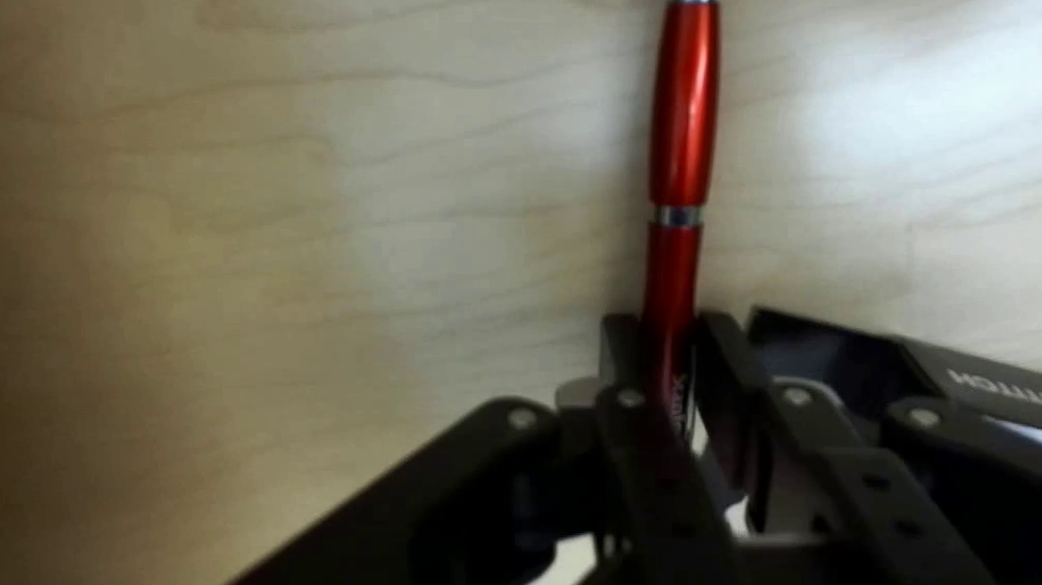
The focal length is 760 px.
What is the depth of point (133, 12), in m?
0.17
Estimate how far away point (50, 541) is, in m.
0.23
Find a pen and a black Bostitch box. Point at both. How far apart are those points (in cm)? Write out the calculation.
Pen: at (690, 32), depth ≈ 14.2 cm
Black Bostitch box: at (875, 369), depth ≈ 16.8 cm
Difference across the image ≈ 8.1 cm
Depth difference = 16.8 - 14.2 = 2.6 cm
Straight-line distance = sqrt(difference across the image^2 + depth difference^2) = sqrt(8.1^2 + 2.6^2) = 8.5 cm
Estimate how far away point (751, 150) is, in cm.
15.9
